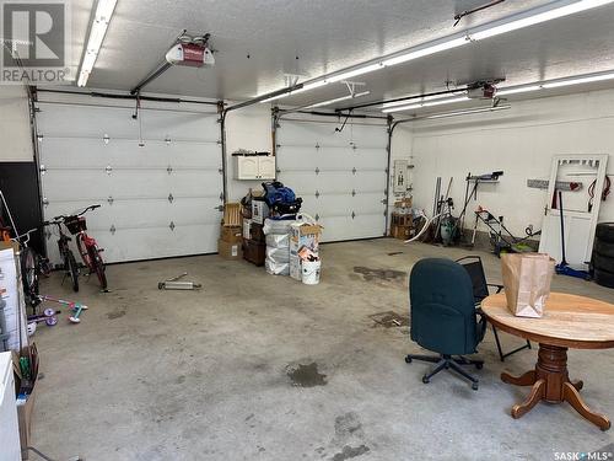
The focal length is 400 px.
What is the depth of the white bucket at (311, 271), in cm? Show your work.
Edges: (310, 261), (310, 285)
Actual size: about 33.8 cm
Size in the image = 285 - 261 = 24 px
Distance from the camera = focal length * actual size / size in the image = 400 * 33.8 / 24 = 563.3 cm
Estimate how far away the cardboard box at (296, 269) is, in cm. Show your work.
Edges: (295, 255), (295, 280)
Actual size: about 36.3 cm
Size in the image = 280 - 255 = 25 px
Distance from the camera = focal length * actual size / size in the image = 400 * 36.3 / 25 = 580.8 cm
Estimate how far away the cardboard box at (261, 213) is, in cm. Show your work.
Edges: (260, 200), (260, 223)
Actual size: about 37.4 cm
Size in the image = 223 - 200 = 23 px
Distance from the camera = focal length * actual size / size in the image = 400 * 37.4 / 23 = 650.4 cm
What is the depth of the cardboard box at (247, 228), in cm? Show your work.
Edges: (247, 218), (246, 239)
Actual size: about 35.2 cm
Size in the image = sqrt((247 - 246)^2 + (239 - 218)^2) = 21 px
Distance from the camera = focal length * actual size / size in the image = 400 * 35.2 / 21 = 670.5 cm
